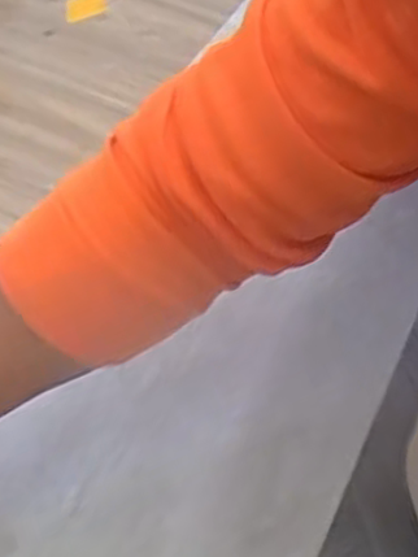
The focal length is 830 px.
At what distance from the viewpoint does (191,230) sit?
0.401 metres

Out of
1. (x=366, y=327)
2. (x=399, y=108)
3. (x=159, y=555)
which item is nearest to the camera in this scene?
(x=399, y=108)

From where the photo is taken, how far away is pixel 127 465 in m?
0.582

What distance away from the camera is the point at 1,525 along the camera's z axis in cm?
55.7

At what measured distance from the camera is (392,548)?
0.535 meters

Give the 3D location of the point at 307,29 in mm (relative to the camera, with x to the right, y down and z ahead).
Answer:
(39, -100, 323)

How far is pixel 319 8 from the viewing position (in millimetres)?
317

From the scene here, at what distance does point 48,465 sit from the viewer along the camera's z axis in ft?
1.888

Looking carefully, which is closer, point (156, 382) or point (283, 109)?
point (283, 109)

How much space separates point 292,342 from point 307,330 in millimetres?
14

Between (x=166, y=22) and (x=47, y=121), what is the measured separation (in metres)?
0.177

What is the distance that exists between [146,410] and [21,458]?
0.084 metres

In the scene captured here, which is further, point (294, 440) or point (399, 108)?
point (294, 440)

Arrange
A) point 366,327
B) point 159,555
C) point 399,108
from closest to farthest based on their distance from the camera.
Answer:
1. point 399,108
2. point 159,555
3. point 366,327

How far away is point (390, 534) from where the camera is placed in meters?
0.540

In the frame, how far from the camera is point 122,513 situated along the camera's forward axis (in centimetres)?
56.6

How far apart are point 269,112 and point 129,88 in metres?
0.480

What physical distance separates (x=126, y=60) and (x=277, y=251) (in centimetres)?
49.2

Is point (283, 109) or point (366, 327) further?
point (366, 327)

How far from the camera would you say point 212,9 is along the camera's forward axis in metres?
0.860

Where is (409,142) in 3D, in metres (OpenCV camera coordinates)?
(0.082, -0.056, 0.331)

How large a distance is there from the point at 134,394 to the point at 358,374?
0.533 feet

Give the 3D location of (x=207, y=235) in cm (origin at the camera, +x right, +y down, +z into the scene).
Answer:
(-0.1, -2.1, 40.2)
